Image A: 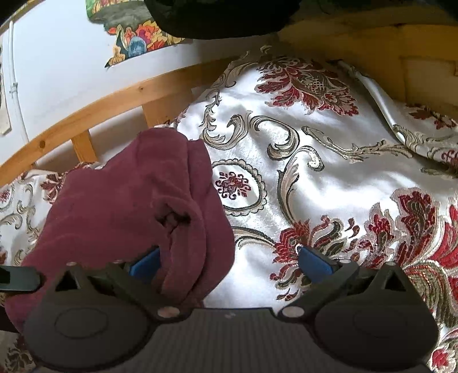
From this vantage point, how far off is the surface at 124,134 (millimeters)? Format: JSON {"result_mm": 450}
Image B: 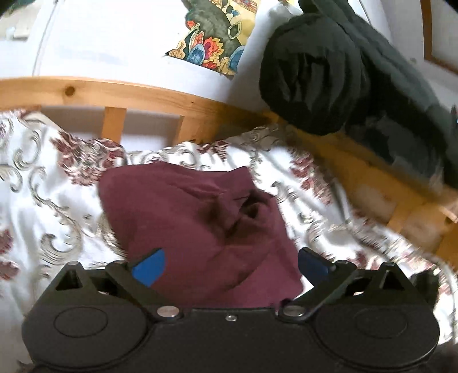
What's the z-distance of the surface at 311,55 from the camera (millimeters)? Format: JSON {"result_mm": 322}
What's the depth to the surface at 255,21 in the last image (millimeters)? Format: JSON {"result_mm": 500}
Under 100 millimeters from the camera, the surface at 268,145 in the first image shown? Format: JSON {"result": false}
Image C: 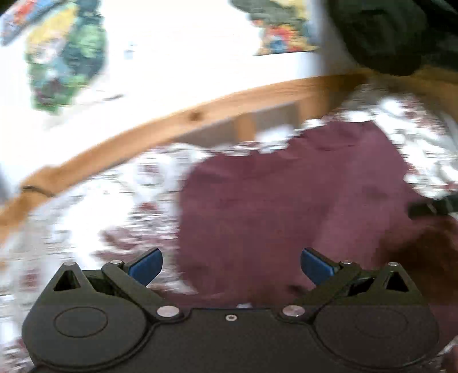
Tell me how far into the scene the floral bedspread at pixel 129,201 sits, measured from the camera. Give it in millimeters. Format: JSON {"result_mm": 317}
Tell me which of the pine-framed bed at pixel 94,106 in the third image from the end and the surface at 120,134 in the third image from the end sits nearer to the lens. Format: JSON {"result": "pine-framed bed at pixel 94,106 in the third image from the end"}
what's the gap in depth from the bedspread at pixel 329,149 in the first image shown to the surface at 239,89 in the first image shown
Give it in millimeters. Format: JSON {"result_mm": 116}
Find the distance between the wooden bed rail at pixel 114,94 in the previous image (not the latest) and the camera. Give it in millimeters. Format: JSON {"result_mm": 341}
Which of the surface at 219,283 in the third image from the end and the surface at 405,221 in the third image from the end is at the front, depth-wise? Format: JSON {"result": "surface at 405,221 in the third image from the end"}
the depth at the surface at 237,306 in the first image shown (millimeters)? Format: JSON {"result_mm": 117}
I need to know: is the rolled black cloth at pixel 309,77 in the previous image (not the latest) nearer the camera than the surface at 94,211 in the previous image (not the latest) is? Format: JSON {"result": false}
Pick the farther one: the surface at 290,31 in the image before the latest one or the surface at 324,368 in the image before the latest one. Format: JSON {"result": "surface at 290,31 in the image before the latest one"}
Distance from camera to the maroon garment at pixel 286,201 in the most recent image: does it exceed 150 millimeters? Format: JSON {"result": true}
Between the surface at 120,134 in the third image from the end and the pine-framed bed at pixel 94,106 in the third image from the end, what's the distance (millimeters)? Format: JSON {"result_mm": 99}
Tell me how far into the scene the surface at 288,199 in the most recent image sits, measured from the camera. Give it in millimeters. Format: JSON {"result_mm": 333}
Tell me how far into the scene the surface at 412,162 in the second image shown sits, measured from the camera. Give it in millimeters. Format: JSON {"result_mm": 381}
